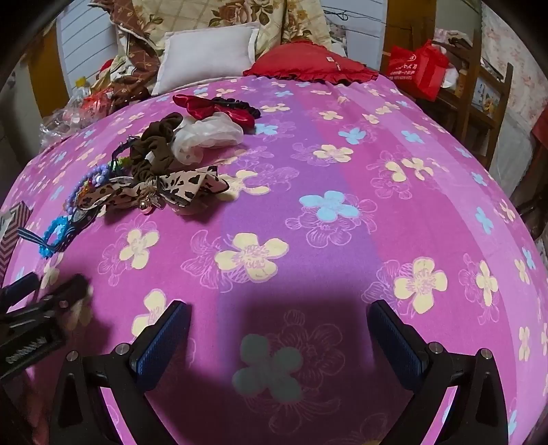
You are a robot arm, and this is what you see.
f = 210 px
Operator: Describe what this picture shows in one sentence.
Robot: Black gripper fingers reach over a purple-pink floral cover with a pile of fabric accessories on it and cushions at the far edge.
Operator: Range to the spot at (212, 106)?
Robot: Around 19.6 cm
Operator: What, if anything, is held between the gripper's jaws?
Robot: The gripper isn't holding anything.
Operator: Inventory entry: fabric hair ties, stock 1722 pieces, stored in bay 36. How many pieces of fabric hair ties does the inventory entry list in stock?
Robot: 1722 pieces
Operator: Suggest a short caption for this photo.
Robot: Hair accessories on a floral cover
